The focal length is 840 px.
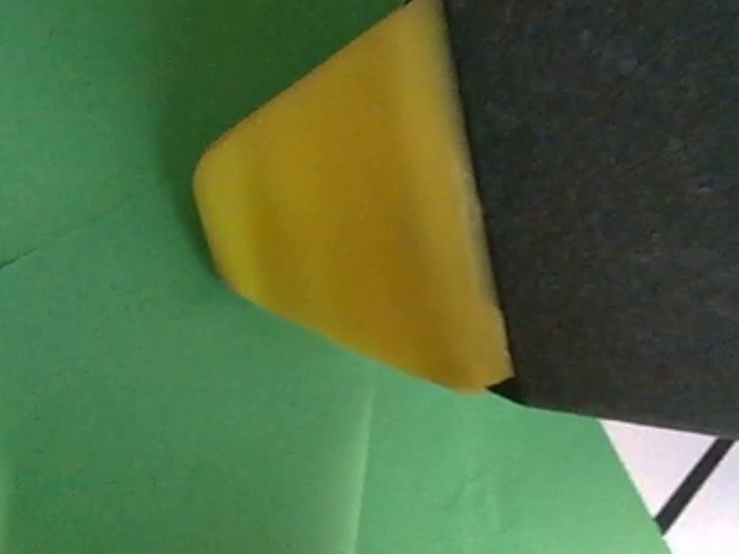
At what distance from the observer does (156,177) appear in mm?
99

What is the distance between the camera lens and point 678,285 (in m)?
0.068

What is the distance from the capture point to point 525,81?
6.6 centimetres

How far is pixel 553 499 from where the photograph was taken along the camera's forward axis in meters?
0.124

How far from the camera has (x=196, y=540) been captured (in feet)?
0.305

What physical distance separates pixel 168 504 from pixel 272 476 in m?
0.013

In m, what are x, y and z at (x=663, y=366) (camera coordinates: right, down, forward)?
(0.025, 0.008, 0.071)

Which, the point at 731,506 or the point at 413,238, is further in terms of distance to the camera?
the point at 731,506

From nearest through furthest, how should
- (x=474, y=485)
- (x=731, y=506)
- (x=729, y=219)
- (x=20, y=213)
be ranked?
(x=729, y=219), (x=20, y=213), (x=474, y=485), (x=731, y=506)

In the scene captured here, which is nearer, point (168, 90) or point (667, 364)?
point (667, 364)

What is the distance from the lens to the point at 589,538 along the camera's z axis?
12.7 cm

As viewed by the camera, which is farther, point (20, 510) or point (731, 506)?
point (731, 506)

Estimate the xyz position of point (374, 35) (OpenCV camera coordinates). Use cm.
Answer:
(0.1, -1.9, 6.8)

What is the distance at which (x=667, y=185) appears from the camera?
66 mm

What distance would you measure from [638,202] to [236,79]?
2.27 inches

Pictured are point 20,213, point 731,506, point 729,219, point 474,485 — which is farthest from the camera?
point 731,506

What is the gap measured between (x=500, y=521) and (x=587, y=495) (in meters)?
0.019

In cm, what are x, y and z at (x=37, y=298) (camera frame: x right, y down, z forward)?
(-3.4, 0.2, 8.9)

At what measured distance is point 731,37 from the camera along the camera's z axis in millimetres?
62

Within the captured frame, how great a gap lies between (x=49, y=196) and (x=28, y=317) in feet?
0.043

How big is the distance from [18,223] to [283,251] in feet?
0.092

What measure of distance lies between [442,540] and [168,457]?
4.0 centimetres

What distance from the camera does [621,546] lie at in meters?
0.130
